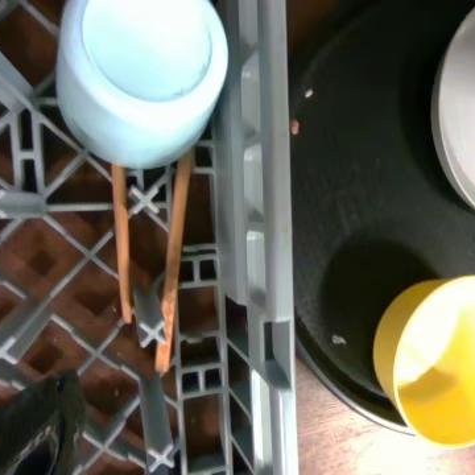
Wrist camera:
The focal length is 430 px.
- Identify whether the light blue cup at x=143, y=73 is left or right of the gripper in the image.
- Left.
- how far till the fingertips are even with the light blue cup at x=143, y=73
Answer in cm.
- 9.1 centimetres.
- Say whether the wooden chopsticks at x=173, y=253 is less than 40 centimetres from the pincer tips.
- Yes.
